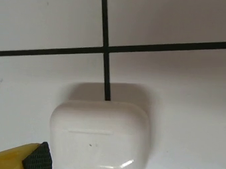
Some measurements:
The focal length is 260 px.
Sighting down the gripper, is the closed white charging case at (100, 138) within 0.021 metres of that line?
No
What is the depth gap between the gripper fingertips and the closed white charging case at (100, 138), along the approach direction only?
Roughly 0.043 metres
